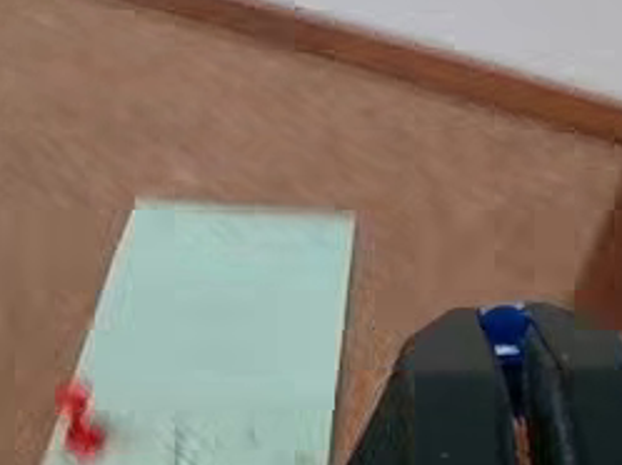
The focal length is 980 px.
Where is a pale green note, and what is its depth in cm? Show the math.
Pixel: (211, 351)
Edge pixels: (85, 343), (337, 362)
Span in pixels = √((337 − 85)² + (362 − 343)²) = 253 px
Physical span ≈ 4.9 cm
Distance = focal length × physical span ÷ span in pixels = 980 × 4.9 ÷ 253 = 19.0 cm
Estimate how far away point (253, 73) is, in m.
0.265
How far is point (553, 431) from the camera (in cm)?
7.6
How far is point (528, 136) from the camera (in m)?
0.253
